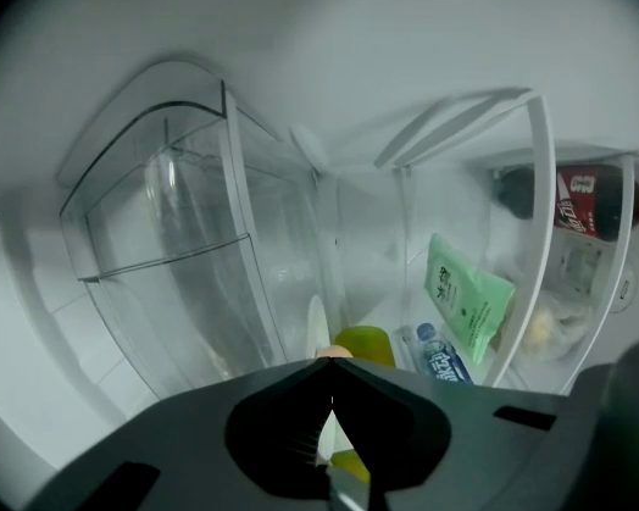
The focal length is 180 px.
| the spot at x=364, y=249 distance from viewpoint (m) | 0.358 |
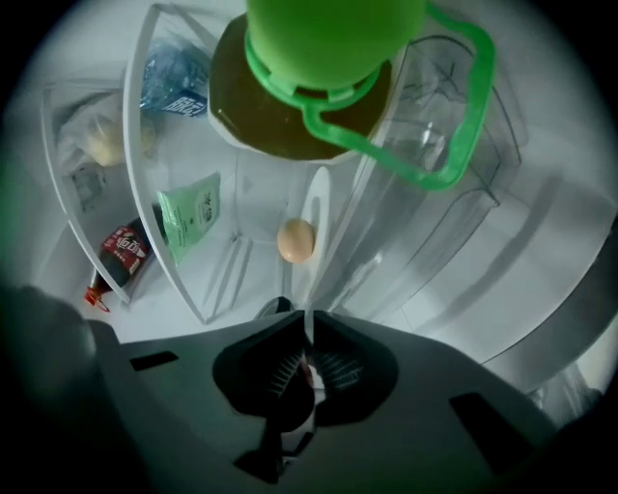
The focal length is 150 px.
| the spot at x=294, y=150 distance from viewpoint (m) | 0.066 |
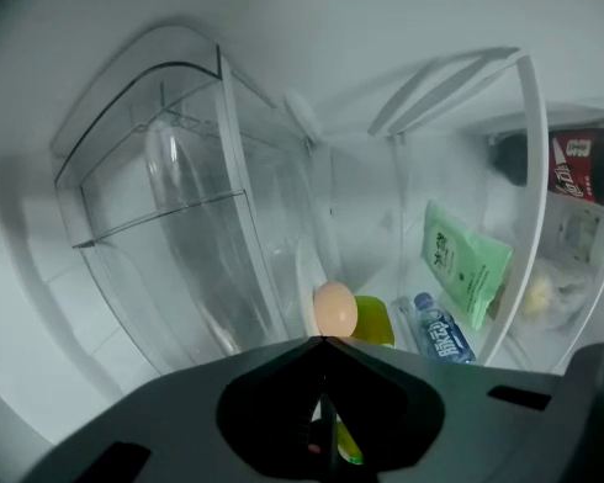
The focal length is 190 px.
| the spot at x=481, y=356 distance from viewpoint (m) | 0.212 |
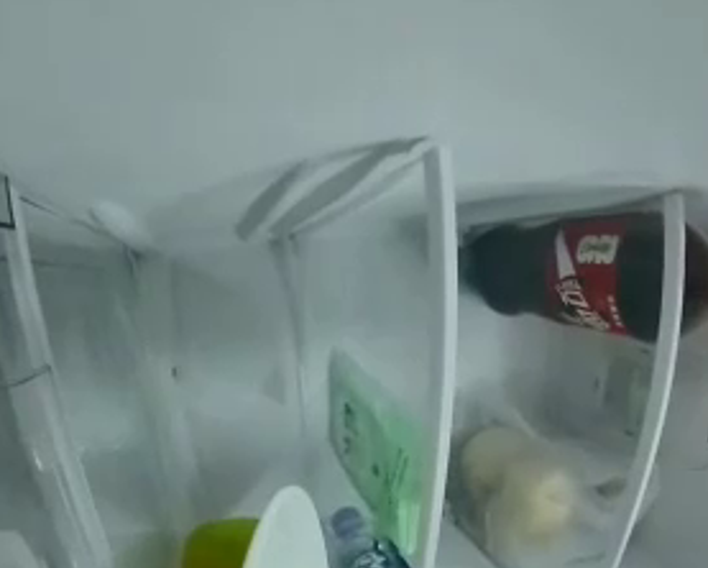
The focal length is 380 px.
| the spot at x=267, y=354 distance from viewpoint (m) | 0.419 |
